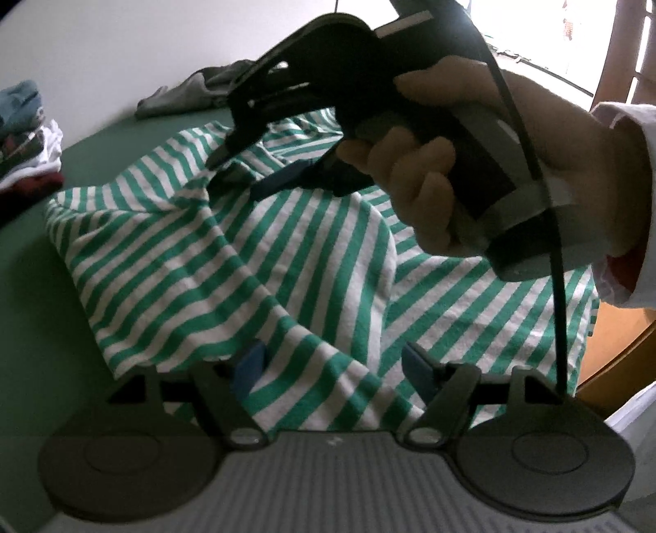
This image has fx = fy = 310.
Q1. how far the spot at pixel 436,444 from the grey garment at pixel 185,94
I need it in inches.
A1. 25.3 in

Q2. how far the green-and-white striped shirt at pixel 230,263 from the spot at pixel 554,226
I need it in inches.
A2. 7.0 in

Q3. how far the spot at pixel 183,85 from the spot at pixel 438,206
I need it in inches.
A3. 24.2 in

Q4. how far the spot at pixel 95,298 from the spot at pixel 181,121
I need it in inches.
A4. 16.3 in

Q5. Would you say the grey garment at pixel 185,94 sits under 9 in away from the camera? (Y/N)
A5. N

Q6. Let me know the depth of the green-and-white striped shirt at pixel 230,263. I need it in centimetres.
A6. 19.0 cm

